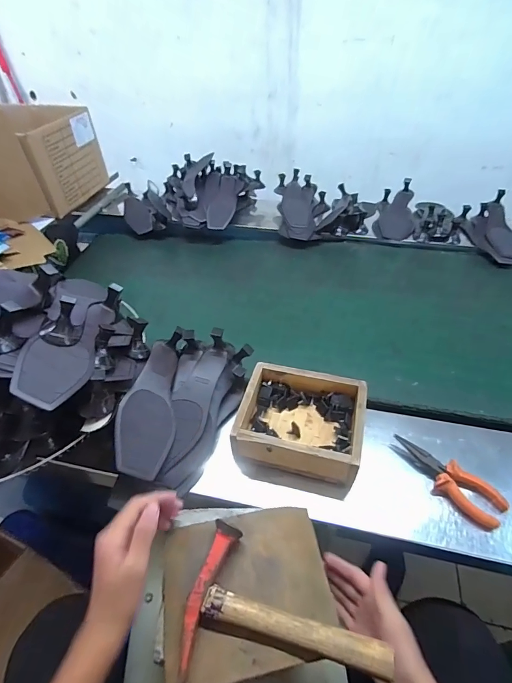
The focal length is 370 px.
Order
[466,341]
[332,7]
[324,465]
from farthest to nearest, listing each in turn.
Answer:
[332,7]
[466,341]
[324,465]

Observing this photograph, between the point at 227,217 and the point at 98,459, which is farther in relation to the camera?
the point at 227,217

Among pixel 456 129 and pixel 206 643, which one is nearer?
pixel 206 643

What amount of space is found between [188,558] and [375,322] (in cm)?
57.1

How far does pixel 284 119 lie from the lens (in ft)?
5.452

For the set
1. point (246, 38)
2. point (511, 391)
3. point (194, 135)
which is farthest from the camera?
point (194, 135)

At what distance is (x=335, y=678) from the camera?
0.463 meters

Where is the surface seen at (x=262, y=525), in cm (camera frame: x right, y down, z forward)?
(0.8, 22.7, 45.3)

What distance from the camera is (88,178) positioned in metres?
1.164

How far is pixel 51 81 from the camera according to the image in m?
1.773

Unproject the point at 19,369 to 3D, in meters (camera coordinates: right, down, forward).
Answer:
(-0.280, 0.033, 0.433)

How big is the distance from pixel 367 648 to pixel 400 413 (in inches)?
13.99

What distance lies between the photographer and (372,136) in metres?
1.655

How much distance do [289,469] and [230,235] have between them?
73.5cm

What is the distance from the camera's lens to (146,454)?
51.8 centimetres

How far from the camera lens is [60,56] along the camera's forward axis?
5.608 ft

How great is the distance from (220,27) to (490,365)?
172.9 centimetres

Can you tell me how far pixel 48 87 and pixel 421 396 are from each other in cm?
218.0

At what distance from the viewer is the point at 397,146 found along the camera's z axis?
1662 millimetres

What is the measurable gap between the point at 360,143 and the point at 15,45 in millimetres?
1664

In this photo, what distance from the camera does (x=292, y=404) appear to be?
1.991 feet

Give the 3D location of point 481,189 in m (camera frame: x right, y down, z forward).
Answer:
(1.012, -0.682, 1.645)

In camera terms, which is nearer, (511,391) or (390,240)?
(511,391)
